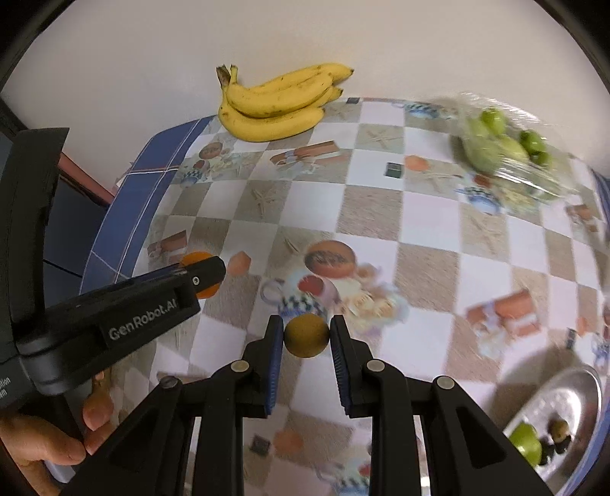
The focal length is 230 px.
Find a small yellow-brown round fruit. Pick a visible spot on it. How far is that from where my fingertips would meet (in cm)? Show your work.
Where the fingertips would meet: at (305, 326), depth ≈ 12.9 cm
Small yellow-brown round fruit: at (306, 335), depth ≈ 12.0 cm
Forward = object depth - fingertip depth = 12.0 - 12.9 = -0.9 cm
Right of the fingertips ≈ 0.0 cm
Down from the fingertips ≈ 0.2 cm
Straight-line distance = sqrt(forward^2 + right^2 + down^2) = sqrt((-0.9)^2 + 0.0^2 + 0.2^2) = 0.9 cm
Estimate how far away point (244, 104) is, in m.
0.279
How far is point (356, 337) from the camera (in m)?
0.205
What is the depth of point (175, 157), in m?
0.396
